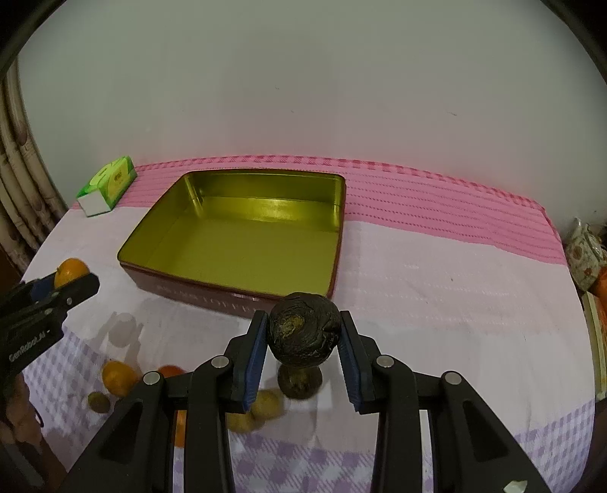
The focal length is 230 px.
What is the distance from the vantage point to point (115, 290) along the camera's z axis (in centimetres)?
22.5

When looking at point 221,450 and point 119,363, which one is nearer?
point 221,450

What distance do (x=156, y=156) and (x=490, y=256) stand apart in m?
0.669

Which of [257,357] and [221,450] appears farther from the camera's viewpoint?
[257,357]

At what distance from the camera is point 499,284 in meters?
0.207

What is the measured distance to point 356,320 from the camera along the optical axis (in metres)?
0.198

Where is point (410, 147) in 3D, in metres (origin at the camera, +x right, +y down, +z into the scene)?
(0.181, -0.170, 0.341)

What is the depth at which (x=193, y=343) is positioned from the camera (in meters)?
0.186

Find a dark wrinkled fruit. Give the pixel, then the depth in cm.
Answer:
(304, 332), 9.3 cm

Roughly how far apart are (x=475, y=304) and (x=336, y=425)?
18.6cm

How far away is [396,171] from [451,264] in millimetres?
191

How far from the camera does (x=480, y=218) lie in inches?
11.15

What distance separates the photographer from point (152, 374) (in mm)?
59

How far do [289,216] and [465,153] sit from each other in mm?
329

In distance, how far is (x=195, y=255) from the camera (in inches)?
10.19

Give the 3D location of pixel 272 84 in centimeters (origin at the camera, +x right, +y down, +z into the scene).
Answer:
(-4.9, -26.6, 31.4)

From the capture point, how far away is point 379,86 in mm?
284

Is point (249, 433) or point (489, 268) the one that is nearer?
point (249, 433)
